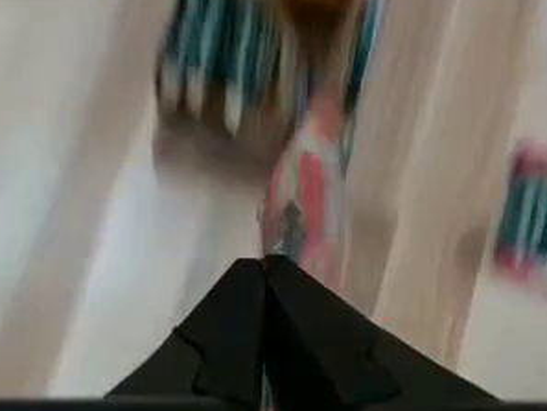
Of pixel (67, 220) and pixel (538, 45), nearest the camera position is pixel (67, 220).
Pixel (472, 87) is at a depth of 305 millimeters.
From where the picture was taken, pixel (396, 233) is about 290 millimeters away.
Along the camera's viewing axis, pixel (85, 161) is 272 millimeters out.
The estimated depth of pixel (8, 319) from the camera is 259 millimeters.
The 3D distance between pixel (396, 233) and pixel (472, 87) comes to 83 millimeters.
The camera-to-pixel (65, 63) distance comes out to 276 millimeters.
